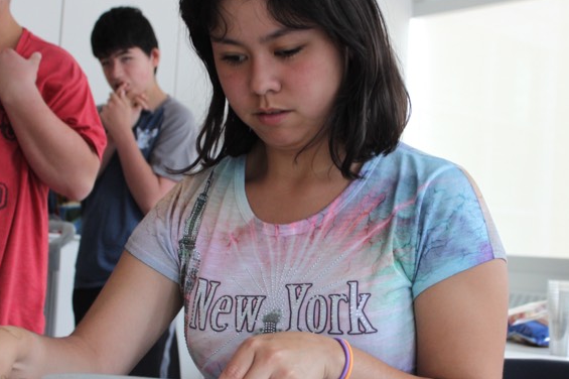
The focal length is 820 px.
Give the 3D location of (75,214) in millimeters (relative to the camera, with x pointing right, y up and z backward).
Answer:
(-848, -100, -3363)

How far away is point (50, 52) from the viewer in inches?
72.0

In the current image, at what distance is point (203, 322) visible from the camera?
3.46ft

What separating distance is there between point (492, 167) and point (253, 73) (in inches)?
160

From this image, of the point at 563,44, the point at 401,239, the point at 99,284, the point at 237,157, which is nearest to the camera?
the point at 401,239

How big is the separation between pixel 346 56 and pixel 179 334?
2713mm

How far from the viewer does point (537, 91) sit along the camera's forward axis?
4.64 meters

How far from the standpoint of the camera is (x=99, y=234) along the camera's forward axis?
8.01 feet

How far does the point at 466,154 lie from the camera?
502 centimetres

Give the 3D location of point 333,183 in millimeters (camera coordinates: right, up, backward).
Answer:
(66, 7, -1098)

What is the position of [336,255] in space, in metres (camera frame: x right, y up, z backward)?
(0.06, -0.08, -1.01)

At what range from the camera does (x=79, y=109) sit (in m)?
1.80

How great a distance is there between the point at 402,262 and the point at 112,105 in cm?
169

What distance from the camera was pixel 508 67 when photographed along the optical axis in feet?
15.7

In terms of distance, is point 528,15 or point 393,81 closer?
point 393,81

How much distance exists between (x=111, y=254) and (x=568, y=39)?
3.14 meters

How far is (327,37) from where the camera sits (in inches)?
40.7

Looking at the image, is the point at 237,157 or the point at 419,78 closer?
the point at 237,157

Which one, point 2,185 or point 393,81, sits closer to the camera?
point 393,81

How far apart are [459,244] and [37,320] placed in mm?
1092

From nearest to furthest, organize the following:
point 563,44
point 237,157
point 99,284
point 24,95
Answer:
1. point 237,157
2. point 24,95
3. point 99,284
4. point 563,44

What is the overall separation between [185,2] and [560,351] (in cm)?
140

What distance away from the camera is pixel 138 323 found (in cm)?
112
